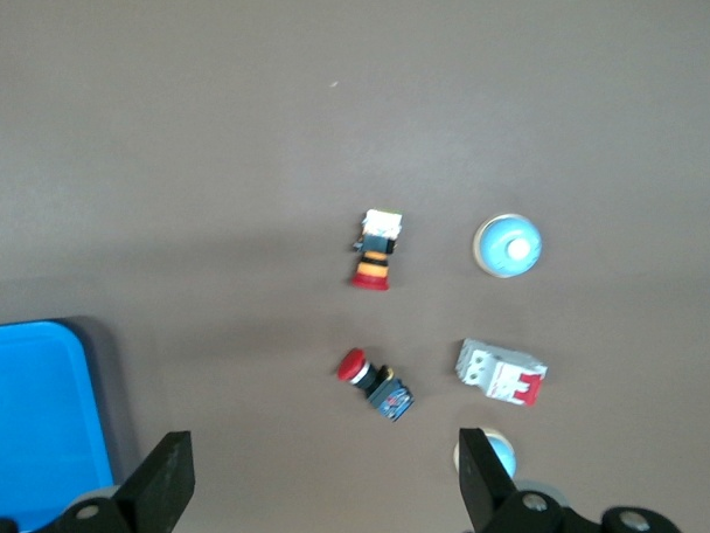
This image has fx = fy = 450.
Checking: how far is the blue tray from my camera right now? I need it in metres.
0.479 m
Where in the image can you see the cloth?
No cloth visible
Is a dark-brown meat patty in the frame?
No
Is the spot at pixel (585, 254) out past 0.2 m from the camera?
Yes
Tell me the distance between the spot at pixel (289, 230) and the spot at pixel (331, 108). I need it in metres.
0.129 m
